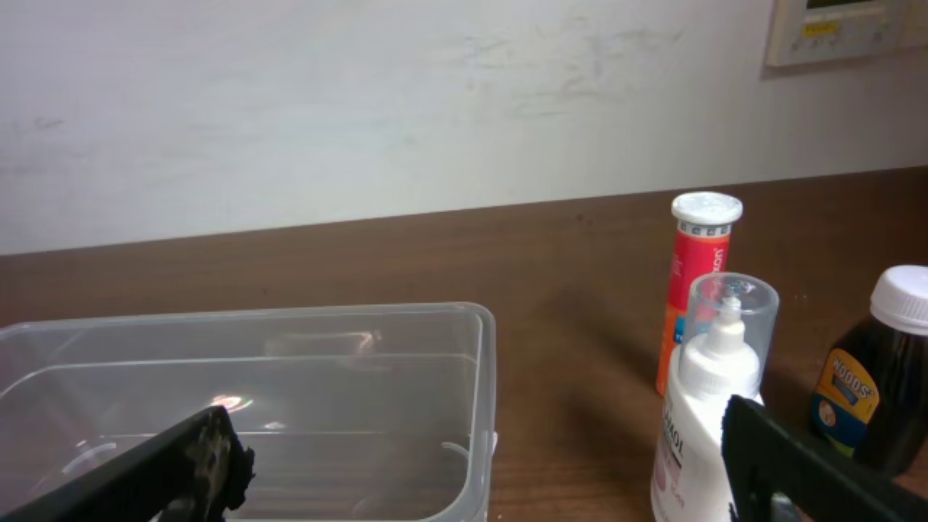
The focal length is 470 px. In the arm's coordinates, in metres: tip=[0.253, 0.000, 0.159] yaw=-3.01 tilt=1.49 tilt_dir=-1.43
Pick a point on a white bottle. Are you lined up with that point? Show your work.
White bottle: pixel (717, 363)
Going straight down, the gripper lands: below the picture
Offset right in the picture ≈ 0.095 m
Offset up in the picture ≈ 0.075 m
Picture right, in the arm's axes = (cos(yaw), sin(yaw)) = (cos(-3.01), sin(-3.01)) = (-0.991, -0.131)
Picture up, in the arm's axes = (-sin(yaw), cos(yaw)) = (0.131, -0.991)
Move = offset right × picture right + offset up × picture up = 0.095 × (-0.991, -0.131) + 0.075 × (0.131, -0.991) = (-0.084, -0.087) m
Target = tip + move = (0.253, 0.000) + (-0.084, -0.087) = (0.169, -0.087) m
Distance to move = √((-0.084)² + (-0.087)²) = 0.121 m
Lined up (within 0.02 m)? 0.121 ≥ 0.02, so no
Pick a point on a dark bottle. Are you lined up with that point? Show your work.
Dark bottle: pixel (872, 390)
Going straight down, the gripper lands: below the picture
Offset right in the picture ≈ 0.192 m
Offset up in the picture ≈ 0.106 m
Picture right, in the arm's axes = (cos(yaw), sin(yaw)) = (cos(-3.01), sin(-3.01)) = (-0.991, -0.131)
Picture up, in the arm's axes = (-sin(yaw), cos(yaw)) = (0.131, -0.991)
Move = offset right × picture right + offset up × picture up = 0.192 × (-0.991, -0.131) + 0.106 × (0.131, -0.991) = (-0.176, -0.130) m
Target = tip + move = (0.253, 0.000) + (-0.176, -0.130) = (0.077, -0.130) m
Distance to move = √((-0.176)² + (-0.130)²) = 0.219 m
Lined up (within 0.02 m)? 0.219 ≥ 0.02, so no
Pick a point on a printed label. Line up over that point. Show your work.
Printed label: pixel (846, 403)
Going straight down, the gripper lands: below the picture
Offset right in the picture ≈ 0.190 m
Offset up in the picture ≈ 0.114 m
Picture right, in the arm's axes = (cos(yaw), sin(yaw)) = (cos(-3.01), sin(-3.01)) = (-0.991, -0.131)
Picture up, in the arm's axes = (-sin(yaw), cos(yaw)) = (0.131, -0.991)
Move = offset right × picture right + offset up × picture up = 0.190 × (-0.991, -0.131) + 0.114 × (0.131, -0.991) = (-0.173, -0.138) m
Target = tip + move = (0.253, 0.000) + (-0.173, -0.138) = (0.080, -0.138) m
Distance to move = √((-0.173)² + (-0.138)²) = 0.221 m
Already lined up (within 0.02 m)? 0.221 ≥ 0.02, so no
